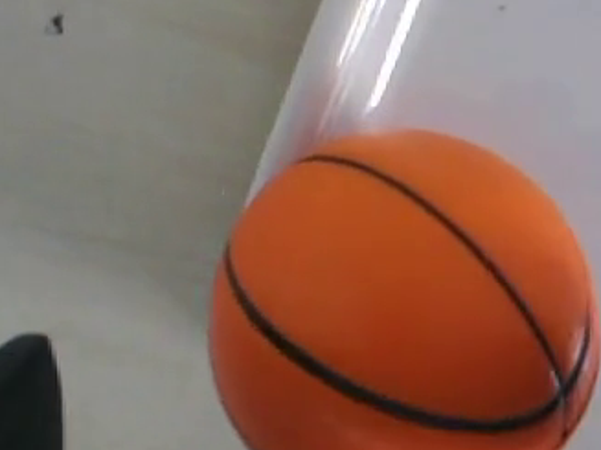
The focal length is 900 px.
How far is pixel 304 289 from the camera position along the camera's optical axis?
0.120 metres

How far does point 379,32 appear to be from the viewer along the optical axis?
15.8 centimetres

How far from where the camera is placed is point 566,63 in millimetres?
158

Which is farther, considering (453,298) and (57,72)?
(57,72)

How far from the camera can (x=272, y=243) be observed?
124 mm

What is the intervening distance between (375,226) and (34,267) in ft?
0.271

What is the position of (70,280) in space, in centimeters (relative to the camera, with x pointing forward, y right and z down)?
(17.6, -4.3, 1.0)

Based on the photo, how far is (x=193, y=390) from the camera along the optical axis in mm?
181

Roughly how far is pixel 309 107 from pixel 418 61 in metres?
0.021

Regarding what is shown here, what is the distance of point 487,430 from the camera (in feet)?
0.383

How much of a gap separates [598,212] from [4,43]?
0.367ft

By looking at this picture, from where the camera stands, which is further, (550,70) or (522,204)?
(550,70)

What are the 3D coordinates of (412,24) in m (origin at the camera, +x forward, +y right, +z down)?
(0.158, 0.020, -0.036)

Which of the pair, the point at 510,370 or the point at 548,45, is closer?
the point at 510,370

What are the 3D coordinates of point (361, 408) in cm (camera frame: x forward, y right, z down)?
(11.6, 0.8, 2.3)

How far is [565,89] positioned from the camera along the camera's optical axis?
159 millimetres

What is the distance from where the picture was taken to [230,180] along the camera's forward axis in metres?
0.169

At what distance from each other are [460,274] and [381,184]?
0.016m

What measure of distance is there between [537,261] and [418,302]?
18mm

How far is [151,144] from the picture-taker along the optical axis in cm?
16.8

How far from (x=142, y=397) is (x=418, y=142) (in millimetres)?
84
